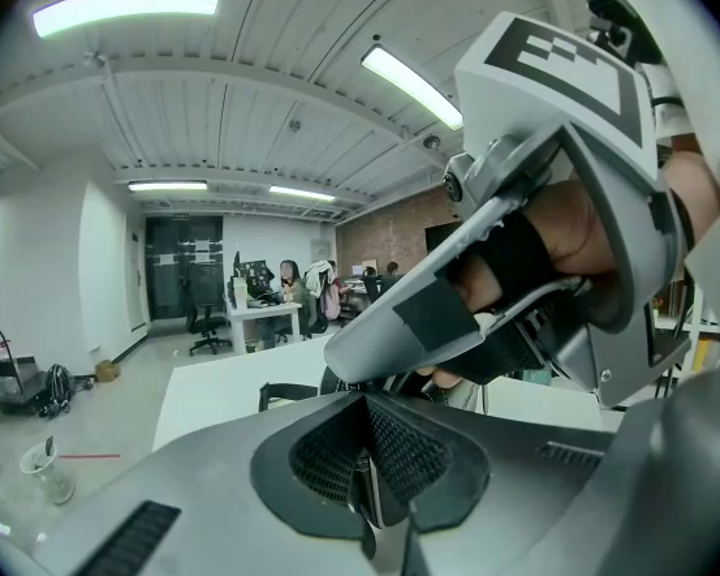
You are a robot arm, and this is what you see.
> Can you tell how far the spot at 298,201 is from the camera?
4.03 m.
> farther from camera: the spot at 382,166 than the spot at 283,140? (yes/no)
Yes
> If I'm looking through this camera, how far away is the spot at 392,220?
3.93 m, roughly.
> Please tell me the depth of the spot at 250,245 as seen from the camera.
It's about 3.97 m away.
> Checking: how far is the spot at 283,140 from the spot at 188,256?
It comes to 3.05 m.
> Along the viewing direction, how far away is the spot at 289,145?
Close to 2.33 m.
> Find the distance between the spot at 188,256 and the camera.
Approximately 3.31 m.
> Not the pixel distance, the real one: how far is the spot at 392,220 from the spot at 382,166?
Estimated: 1.16 m.
